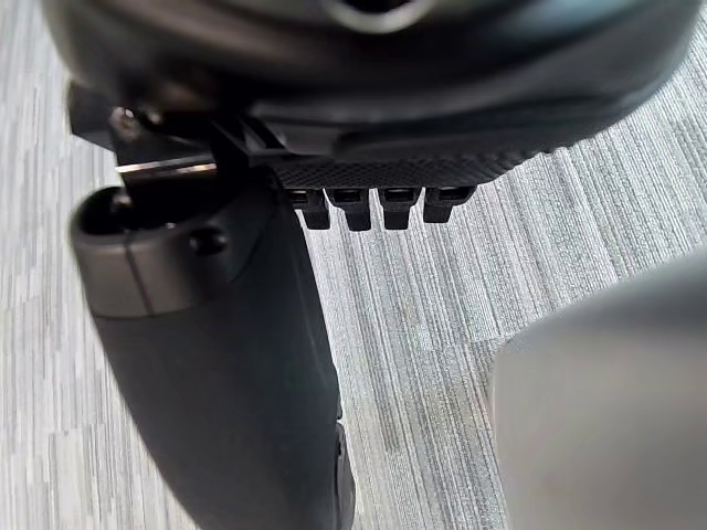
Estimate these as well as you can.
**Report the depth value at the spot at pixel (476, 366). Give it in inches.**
Depth: 22 inches.

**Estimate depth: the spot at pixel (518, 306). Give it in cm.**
Looks like 55 centimetres.

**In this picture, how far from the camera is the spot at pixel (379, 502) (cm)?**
Depth: 59 centimetres.

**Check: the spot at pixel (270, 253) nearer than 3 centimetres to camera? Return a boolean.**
False

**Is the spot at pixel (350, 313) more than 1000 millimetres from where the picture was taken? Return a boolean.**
False

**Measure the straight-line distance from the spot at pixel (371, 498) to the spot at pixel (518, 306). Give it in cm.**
About 43 centimetres apart.

